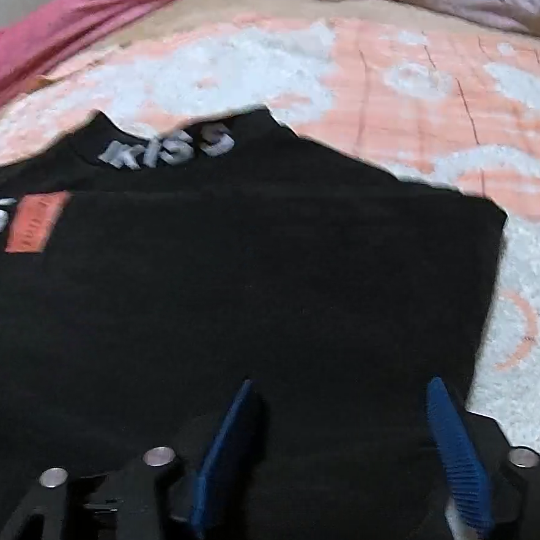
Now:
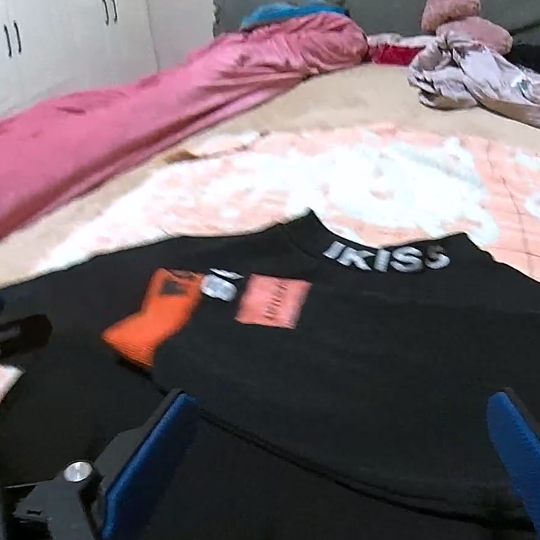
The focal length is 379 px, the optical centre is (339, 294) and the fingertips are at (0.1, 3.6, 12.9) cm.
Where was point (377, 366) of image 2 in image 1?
[102, 287]
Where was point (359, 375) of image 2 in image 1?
[83, 300]
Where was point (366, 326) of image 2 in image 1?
[107, 236]
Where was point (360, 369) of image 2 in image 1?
[85, 292]
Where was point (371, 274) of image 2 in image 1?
[140, 173]
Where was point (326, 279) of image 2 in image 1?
[91, 187]
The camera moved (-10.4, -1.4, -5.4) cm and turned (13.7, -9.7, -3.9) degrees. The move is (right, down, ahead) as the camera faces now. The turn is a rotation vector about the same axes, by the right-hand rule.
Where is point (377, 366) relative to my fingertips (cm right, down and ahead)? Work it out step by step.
Match in image 1: (102, 287)
Lens distortion: too large to triangulate
Estimated depth ≈ 21.5 cm
Right of the camera = (x − centre x) × depth ÷ focal length = (377 − 339) × 21.5 ÷ 379 = 2.2 cm
Down from the camera = (y − centre y) × depth ÷ focal length = (366 − 294) × 21.5 ÷ 379 = 4.1 cm
Offset = (right, down, depth) − fingertips = (2.2, 4.1, 21.5) − (0.1, 3.6, 12.9) = (2.1, 0.5, 8.6) cm
If I closed now, would that point be between the fingertips? no
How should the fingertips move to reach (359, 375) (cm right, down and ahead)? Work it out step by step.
Match in image 1: (83, 300)
Lens distortion: too large to triangulate
Estimated depth ≈ 21.2 cm
Right of the camera = (x − centre x) × depth ÷ focal length = (359 − 339) × 21.2 ÷ 379 = 1.1 cm
Down from the camera = (y − centre y) × depth ÷ focal length = (375 − 294) × 21.2 ÷ 379 = 4.5 cm
Offset = (right, down, depth) − fingertips = (1.1, 4.5, 21.2) − (0.1, 3.6, 12.9) = (1.0, 0.9, 8.3) cm
If I closed now, would that point be between the fingertips? no
